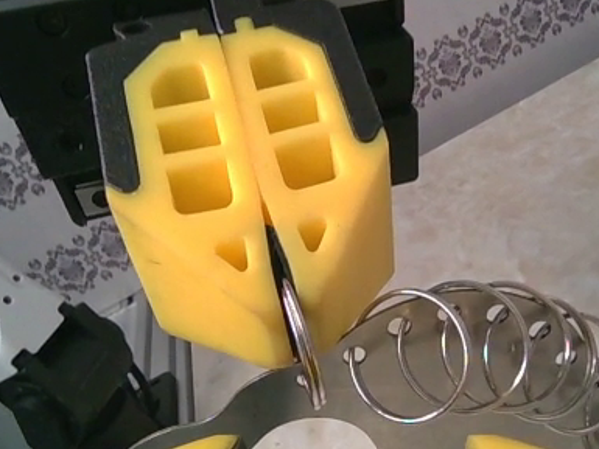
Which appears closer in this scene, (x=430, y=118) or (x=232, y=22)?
(x=232, y=22)

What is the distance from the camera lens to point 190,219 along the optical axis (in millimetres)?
105

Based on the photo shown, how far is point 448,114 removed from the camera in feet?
2.585

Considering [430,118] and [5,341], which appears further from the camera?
[430,118]

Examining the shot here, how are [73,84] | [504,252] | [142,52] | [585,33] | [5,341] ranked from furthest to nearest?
1. [585,33]
2. [504,252]
3. [5,341]
4. [73,84]
5. [142,52]

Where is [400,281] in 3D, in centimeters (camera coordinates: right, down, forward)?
(9.3, 5.3, 55.6)

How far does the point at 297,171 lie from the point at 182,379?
0.518m

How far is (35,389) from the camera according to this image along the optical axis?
425 mm

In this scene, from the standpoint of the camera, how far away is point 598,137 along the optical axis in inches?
23.40

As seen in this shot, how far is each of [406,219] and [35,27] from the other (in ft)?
1.746

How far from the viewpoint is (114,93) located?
0.120 metres

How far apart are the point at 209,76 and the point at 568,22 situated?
0.782m

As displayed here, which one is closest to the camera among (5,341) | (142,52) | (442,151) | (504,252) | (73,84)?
(142,52)

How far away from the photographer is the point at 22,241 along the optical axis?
74.9 cm

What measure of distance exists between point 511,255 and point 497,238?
33 mm

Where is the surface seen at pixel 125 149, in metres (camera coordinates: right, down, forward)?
(-0.031, -0.013, 0.113)

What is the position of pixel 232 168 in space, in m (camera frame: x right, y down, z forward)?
(-0.012, -0.010, 0.110)

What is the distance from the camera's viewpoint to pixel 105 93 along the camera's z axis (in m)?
0.120

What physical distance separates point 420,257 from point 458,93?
303 millimetres

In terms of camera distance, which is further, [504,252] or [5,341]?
[504,252]

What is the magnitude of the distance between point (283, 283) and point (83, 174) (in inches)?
3.71

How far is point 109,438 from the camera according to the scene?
0.471 meters

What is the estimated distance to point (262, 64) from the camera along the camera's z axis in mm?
125
